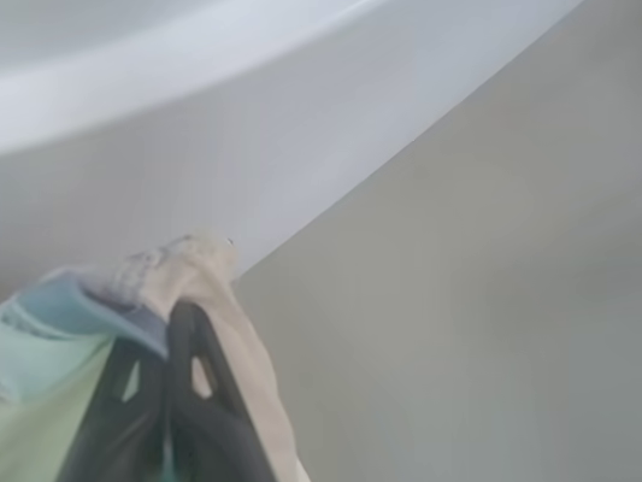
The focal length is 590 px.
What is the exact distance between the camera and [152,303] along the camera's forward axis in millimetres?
95

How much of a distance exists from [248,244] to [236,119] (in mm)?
154

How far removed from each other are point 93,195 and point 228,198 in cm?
7.8

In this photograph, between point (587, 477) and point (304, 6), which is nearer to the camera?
point (304, 6)

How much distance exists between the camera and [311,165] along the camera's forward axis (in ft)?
0.961

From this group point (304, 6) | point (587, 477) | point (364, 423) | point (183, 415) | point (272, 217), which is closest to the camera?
point (183, 415)

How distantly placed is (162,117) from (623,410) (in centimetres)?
67.9

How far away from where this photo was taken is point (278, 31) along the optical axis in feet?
0.618

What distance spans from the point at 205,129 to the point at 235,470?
15.7 cm

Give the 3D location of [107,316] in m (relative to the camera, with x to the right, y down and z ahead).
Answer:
(-0.034, 0.012, 0.091)

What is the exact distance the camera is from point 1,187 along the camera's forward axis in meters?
0.175

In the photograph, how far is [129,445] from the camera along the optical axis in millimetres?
72

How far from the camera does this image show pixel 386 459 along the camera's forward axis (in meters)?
0.495

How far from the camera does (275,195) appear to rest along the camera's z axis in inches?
12.06

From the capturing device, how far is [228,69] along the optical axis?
0.187m

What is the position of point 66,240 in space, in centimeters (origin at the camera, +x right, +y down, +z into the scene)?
(-10.4, 0.0, 23.0)

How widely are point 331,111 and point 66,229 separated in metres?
0.117

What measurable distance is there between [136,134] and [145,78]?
20 mm

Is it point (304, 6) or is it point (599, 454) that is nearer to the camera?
point (304, 6)

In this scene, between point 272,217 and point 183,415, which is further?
point 272,217

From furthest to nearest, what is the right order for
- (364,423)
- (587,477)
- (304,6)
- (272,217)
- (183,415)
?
1. (587,477)
2. (364,423)
3. (272,217)
4. (304,6)
5. (183,415)

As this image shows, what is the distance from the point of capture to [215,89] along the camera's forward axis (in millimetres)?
190

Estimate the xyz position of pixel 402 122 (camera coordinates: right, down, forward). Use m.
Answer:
(0.038, -0.057, 0.305)
